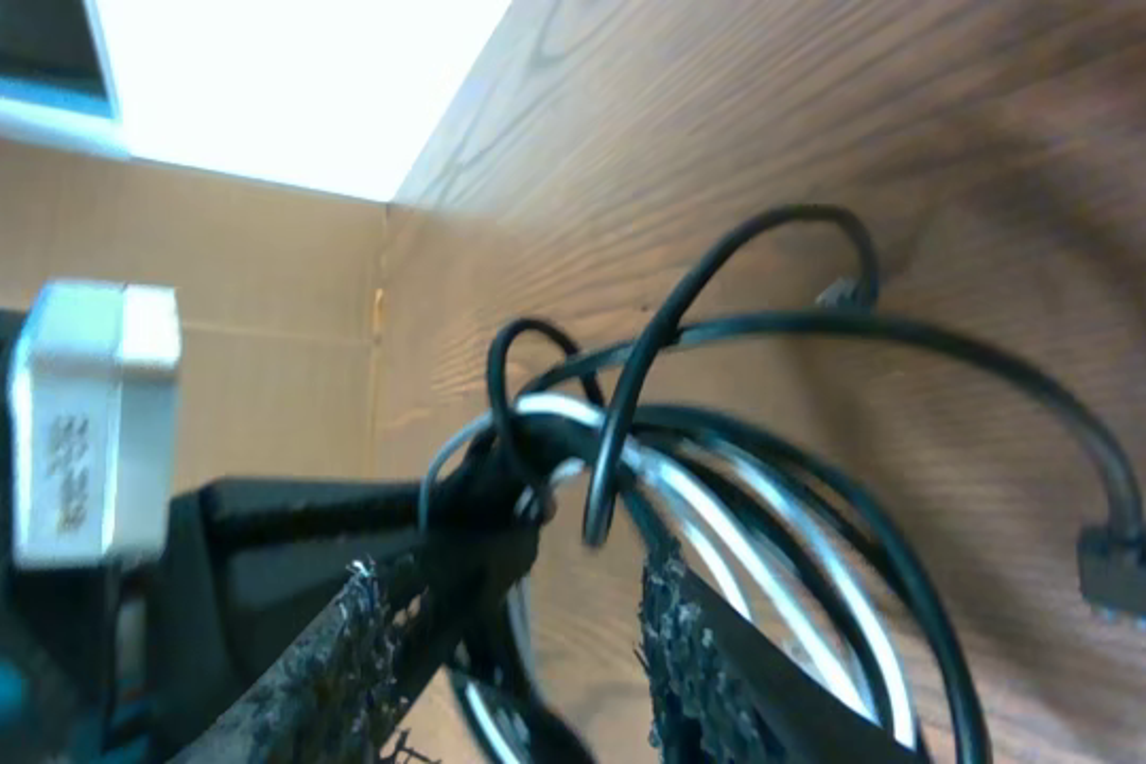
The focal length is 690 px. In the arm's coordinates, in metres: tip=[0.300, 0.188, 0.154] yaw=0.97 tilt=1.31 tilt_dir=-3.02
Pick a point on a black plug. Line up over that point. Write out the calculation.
Black plug: pixel (1125, 569)
Where the gripper would land: right of the picture
Offset right in the picture ≈ -0.006 m
Offset up in the picture ≈ 0.016 m
Picture right, in the arm's axes = (cos(yaw), sin(yaw)) = (cos(0.97), sin(0.97)) = (0.565, 0.825)
Picture up, in the arm's axes = (-sin(yaw), cos(yaw)) = (-0.825, 0.565)
Move = offset right · picture right + offset up · picture up = -0.006 · (0.565, 0.825) + 0.016 · (-0.825, 0.565) = (-0.017, 0.004) m
Target = tip + move = (0.300, 0.188) + (-0.017, 0.004) = (0.283, 0.192) m
Distance to move = √((-0.017)² + 0.004²) = 0.017 m
Lined up to begin with (within 0.02 m)? 0.017 < 0.02, so yes
